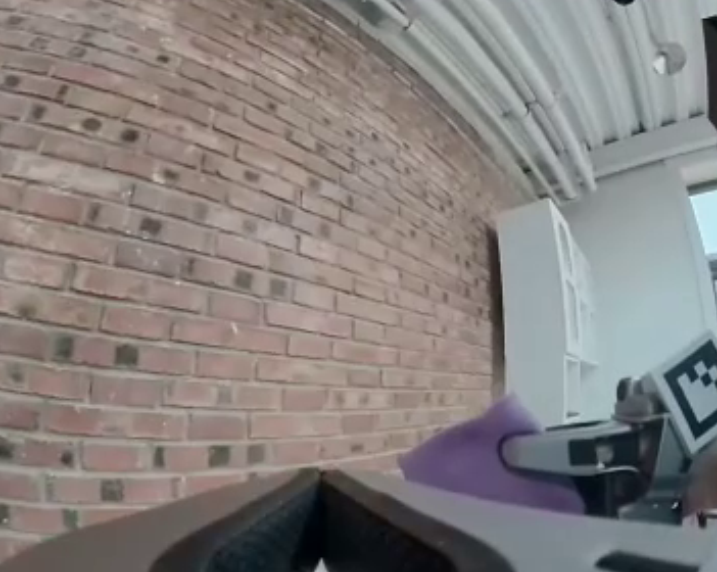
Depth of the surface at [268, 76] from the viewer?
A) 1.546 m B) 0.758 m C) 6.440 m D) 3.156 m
B) 0.758 m
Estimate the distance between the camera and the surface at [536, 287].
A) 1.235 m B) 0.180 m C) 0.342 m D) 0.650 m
A) 1.235 m
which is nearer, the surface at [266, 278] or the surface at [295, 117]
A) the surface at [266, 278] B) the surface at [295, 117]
A) the surface at [266, 278]
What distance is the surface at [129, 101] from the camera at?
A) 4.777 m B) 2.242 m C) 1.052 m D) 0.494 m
D) 0.494 m
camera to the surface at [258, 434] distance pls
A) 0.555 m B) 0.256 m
A) 0.555 m
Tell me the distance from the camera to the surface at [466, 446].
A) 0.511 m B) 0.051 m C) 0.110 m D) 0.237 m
D) 0.237 m
